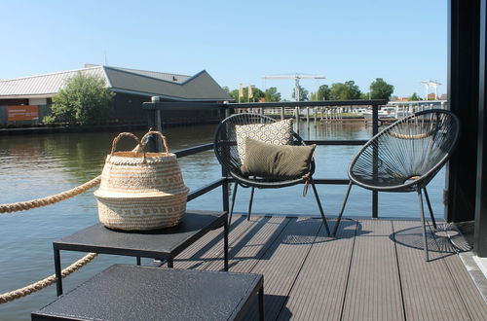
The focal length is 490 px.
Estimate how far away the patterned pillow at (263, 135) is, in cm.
314.5
